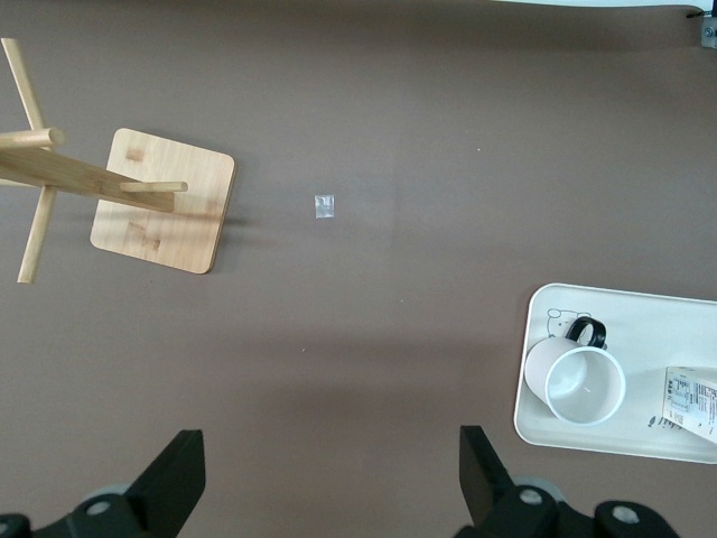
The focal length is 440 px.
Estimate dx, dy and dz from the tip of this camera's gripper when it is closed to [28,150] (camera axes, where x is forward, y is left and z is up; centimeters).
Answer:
(13.4, 22.1, 14.8)

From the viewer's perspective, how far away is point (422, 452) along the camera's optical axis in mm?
589

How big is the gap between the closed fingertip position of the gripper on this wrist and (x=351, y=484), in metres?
0.48

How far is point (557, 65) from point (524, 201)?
18.2 centimetres

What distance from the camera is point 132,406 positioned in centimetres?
58.5

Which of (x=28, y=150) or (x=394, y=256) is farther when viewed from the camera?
(x=394, y=256)

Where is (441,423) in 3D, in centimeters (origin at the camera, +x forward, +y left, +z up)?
(58.7, -10.8, -20.2)

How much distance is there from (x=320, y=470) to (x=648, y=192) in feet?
1.90

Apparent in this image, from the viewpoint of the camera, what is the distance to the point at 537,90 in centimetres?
56.7

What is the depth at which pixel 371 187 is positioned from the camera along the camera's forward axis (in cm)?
57.3

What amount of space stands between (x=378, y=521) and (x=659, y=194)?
584 mm

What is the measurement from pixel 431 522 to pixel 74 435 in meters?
0.50

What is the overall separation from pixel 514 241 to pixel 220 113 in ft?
1.39

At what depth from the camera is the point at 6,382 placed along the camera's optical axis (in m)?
0.58

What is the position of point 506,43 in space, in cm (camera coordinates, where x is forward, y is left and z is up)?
(56.4, -19.0, 30.2)

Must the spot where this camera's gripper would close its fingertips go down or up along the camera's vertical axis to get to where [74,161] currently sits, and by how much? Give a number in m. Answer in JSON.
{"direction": "up", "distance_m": 0.157}

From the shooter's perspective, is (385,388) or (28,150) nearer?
(28,150)

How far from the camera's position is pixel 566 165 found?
572mm

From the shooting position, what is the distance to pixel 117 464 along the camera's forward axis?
1.931 feet

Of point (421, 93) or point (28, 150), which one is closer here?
point (28, 150)

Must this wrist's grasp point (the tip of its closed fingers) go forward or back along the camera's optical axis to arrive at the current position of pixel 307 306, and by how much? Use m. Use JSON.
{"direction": "forward", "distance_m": 0.415}

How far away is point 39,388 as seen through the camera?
58.3 cm

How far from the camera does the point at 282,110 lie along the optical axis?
1.861ft

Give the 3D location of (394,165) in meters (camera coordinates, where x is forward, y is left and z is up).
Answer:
(0.571, -0.043, 0.143)

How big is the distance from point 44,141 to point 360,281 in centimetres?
39.0
